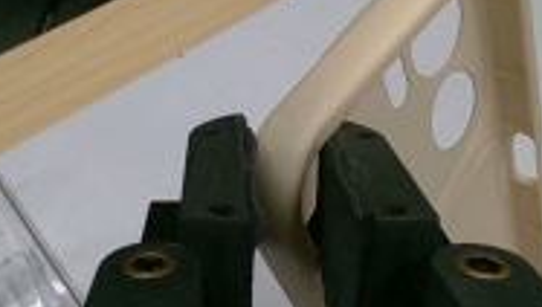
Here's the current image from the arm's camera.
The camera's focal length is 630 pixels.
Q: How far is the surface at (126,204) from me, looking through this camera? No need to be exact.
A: Estimated at 0.35 metres.
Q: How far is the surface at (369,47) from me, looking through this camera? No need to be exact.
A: Estimated at 0.12 metres.
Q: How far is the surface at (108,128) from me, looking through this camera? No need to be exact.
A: Estimated at 0.38 metres.
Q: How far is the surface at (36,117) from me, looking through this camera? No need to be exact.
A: Estimated at 0.40 metres.
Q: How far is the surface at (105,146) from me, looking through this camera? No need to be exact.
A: Estimated at 0.37 metres.
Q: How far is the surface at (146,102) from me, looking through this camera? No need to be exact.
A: Estimated at 0.39 metres.
